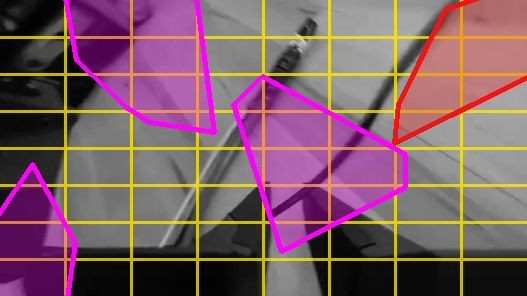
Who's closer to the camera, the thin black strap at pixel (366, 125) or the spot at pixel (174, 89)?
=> The thin black strap at pixel (366, 125).
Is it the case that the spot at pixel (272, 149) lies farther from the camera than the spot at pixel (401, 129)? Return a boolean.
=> True
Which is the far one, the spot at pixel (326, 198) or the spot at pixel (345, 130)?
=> The spot at pixel (345, 130).
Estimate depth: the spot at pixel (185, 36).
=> About 26.7 centimetres.
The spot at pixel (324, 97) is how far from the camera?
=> About 15.6 centimetres.
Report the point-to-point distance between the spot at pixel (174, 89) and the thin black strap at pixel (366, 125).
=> About 16.4 centimetres.
